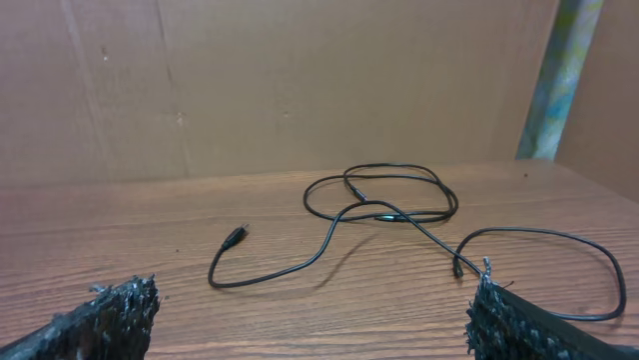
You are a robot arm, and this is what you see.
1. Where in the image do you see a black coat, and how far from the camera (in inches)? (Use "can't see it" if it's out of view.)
can't see it
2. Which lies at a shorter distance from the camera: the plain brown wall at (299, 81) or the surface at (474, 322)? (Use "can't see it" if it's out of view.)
I'd say the surface at (474, 322).
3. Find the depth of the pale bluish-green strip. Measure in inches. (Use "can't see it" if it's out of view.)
Estimated at 24.9 in.
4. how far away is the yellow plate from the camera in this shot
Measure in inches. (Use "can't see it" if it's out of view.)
can't see it
